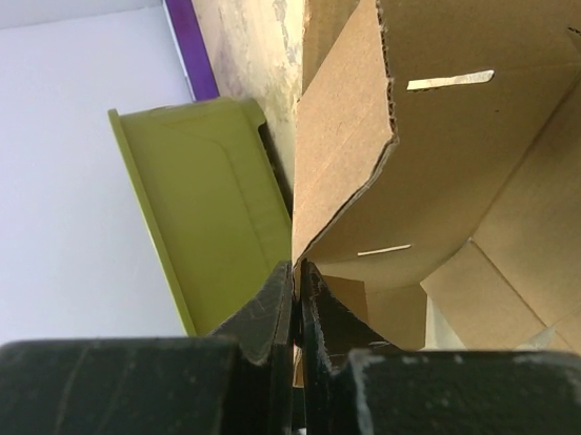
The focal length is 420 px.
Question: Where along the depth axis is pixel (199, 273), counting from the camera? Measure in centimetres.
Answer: 43.7 centimetres

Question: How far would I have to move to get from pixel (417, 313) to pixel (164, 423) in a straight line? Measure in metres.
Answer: 0.250 metres

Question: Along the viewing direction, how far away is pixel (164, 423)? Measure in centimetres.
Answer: 3.0 centimetres

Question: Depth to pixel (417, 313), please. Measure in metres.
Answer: 0.259 metres

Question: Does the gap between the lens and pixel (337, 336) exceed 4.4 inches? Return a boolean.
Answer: false

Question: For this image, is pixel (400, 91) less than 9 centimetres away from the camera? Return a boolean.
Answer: false

